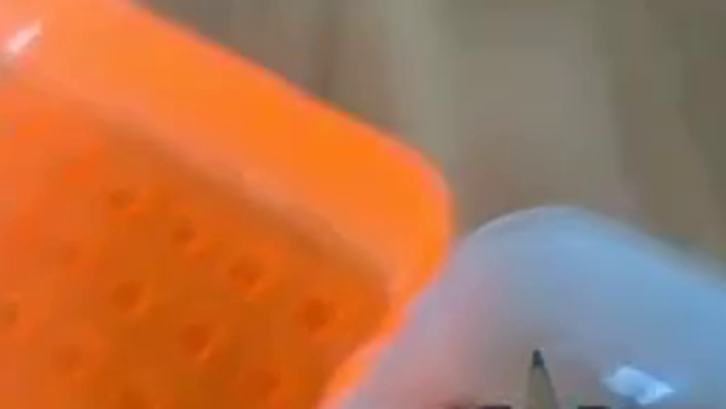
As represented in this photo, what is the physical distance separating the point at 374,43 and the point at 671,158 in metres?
0.078

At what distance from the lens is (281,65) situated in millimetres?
227

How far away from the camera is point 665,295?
142mm

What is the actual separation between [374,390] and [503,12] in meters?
0.111

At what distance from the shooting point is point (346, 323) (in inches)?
6.80

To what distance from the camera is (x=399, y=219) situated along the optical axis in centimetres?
17.4

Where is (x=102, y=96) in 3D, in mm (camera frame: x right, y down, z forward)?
(-57, -23, 215)

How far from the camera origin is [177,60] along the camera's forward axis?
195mm

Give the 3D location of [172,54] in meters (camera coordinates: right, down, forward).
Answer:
(-0.038, -0.030, 0.196)

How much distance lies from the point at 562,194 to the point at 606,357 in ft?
0.150

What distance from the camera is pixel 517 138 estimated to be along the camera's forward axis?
0.654ft

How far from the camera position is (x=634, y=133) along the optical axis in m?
0.195

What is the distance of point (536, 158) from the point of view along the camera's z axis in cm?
19.5

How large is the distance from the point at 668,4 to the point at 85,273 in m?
0.146

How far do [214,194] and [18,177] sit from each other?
0.046m

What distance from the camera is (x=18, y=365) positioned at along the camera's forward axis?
18.3 cm

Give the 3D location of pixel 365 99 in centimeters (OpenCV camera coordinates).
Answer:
(0.1, -2.4, 21.5)
